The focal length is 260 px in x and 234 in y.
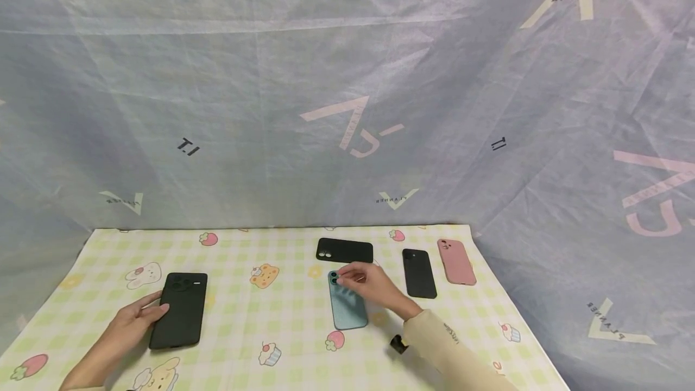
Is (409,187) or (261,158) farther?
(409,187)

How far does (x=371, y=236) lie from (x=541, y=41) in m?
0.574

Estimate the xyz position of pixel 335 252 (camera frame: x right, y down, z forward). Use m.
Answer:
(-0.029, 0.166, 0.676)

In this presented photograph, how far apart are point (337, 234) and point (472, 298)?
0.379 m

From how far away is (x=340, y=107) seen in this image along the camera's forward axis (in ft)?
1.379

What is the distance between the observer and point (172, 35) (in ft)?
1.044

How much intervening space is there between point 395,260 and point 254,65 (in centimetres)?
57.0

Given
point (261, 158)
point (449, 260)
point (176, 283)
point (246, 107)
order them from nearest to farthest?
1. point (246, 107)
2. point (261, 158)
3. point (176, 283)
4. point (449, 260)

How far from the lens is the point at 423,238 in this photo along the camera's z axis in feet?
2.476

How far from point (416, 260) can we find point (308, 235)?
0.983 ft

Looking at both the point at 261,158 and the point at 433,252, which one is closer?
the point at 261,158

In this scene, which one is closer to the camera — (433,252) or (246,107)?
(246,107)

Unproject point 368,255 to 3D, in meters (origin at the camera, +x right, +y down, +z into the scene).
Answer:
(0.058, 0.176, 0.681)

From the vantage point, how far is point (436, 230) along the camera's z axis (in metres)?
0.780

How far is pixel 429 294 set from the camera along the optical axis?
2.010ft

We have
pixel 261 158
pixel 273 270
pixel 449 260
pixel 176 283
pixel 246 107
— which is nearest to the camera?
pixel 246 107

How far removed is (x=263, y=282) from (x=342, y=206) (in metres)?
0.275

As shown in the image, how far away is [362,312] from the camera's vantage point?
1.844 ft

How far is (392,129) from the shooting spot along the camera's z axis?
1.585 ft

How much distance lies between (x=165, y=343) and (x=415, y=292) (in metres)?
0.512

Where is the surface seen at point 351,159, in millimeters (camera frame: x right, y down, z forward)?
(9, -80, 519)

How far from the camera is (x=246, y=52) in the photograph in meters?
0.337

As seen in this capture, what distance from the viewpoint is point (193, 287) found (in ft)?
1.802
